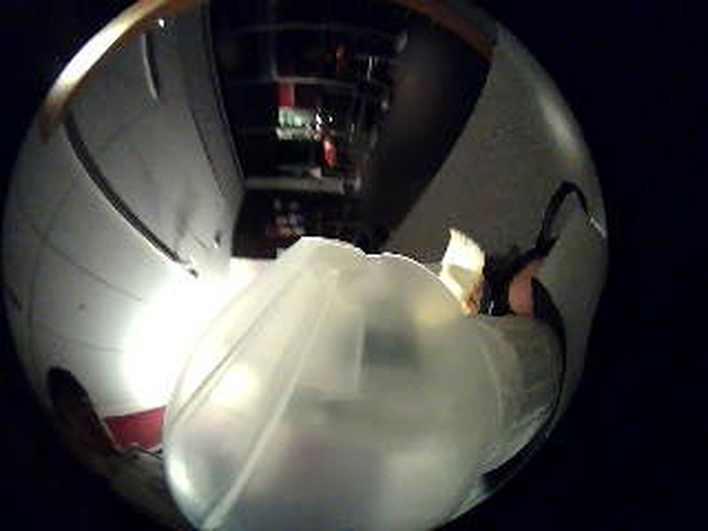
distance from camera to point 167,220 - 173 centimeters
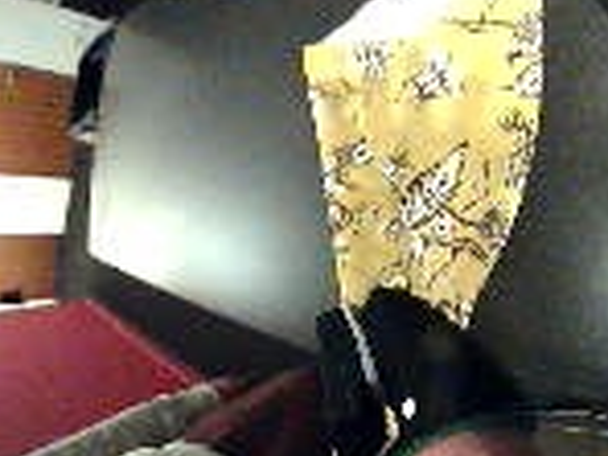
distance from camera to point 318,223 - 37 centimeters
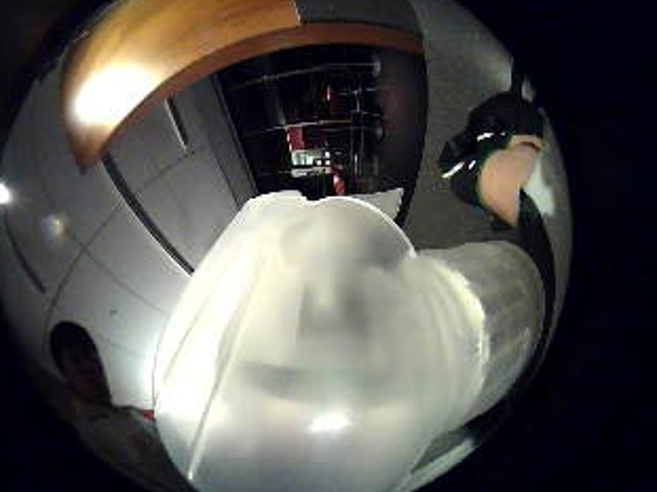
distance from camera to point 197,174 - 171 centimeters
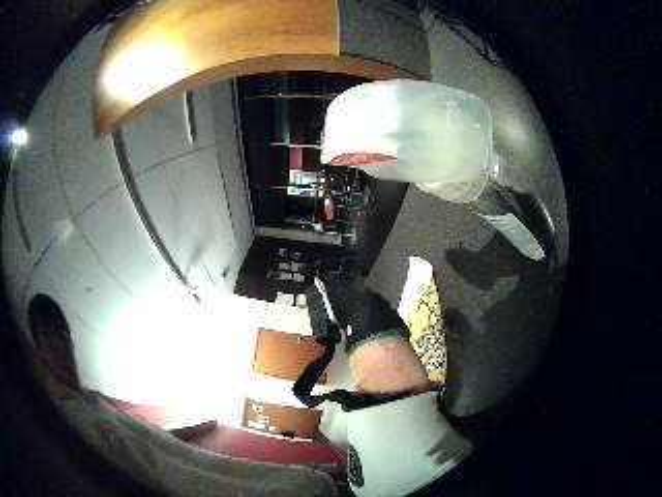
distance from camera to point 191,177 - 200 centimeters
